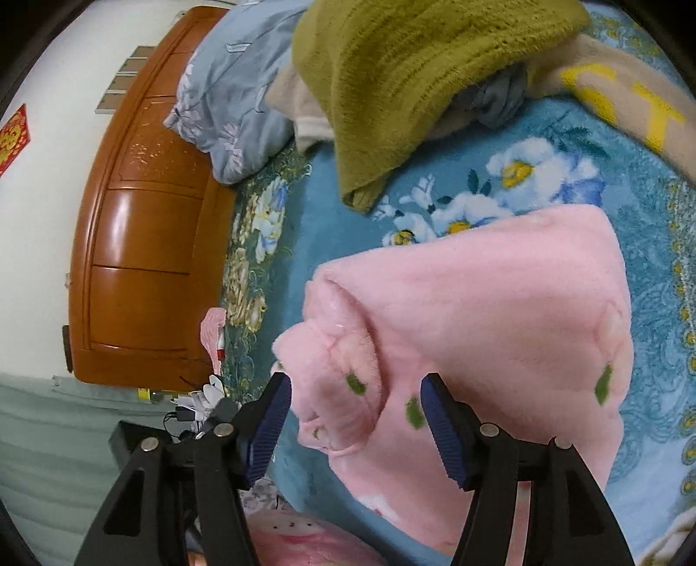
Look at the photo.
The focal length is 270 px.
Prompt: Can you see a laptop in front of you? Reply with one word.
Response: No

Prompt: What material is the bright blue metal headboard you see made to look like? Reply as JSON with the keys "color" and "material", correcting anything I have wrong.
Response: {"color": "reddish-brown", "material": "wood"}

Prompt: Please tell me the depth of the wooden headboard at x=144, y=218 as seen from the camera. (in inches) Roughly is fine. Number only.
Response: 24

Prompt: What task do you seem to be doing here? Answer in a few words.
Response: Folding or tidying clothes

